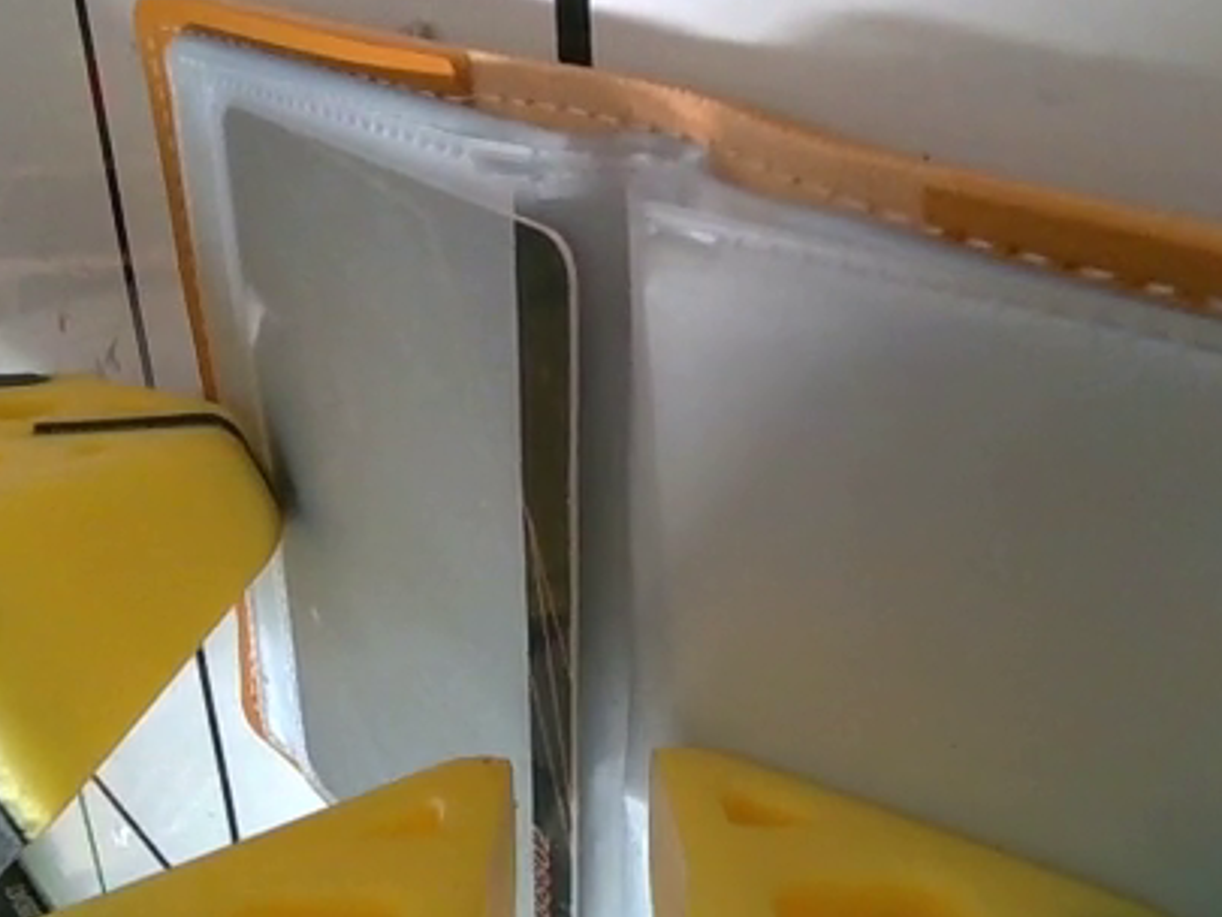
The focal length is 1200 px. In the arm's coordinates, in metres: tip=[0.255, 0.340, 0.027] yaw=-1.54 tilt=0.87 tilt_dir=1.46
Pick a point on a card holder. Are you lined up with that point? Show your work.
Card holder: pixel (1063, 526)
Where the gripper would land if it went straight down: (619, 793)
Offset right in the picture ≈ 0.031 m
Offset up in the picture ≈ 0.034 m
Picture right, in the arm's axes = (cos(yaw), sin(yaw)) = (cos(-1.54), sin(-1.54)) = (0.031, -1.000)
Picture up, in the arm's axes = (-sin(yaw), cos(yaw)) = (1.000, 0.031)
Move = offset right × picture right + offset up × picture up = 0.031 × (0.031, -1.000) + 0.034 × (1.000, 0.031) = (0.035, -0.030) m
Target = tip + move = (0.255, 0.340) + (0.035, -0.030) = (0.290, 0.310) m
Length of the move = √(0.035² + (-0.030)²) = 0.046 m
Lined up (within 0.02 m)? 0.046 ≥ 0.02, so no
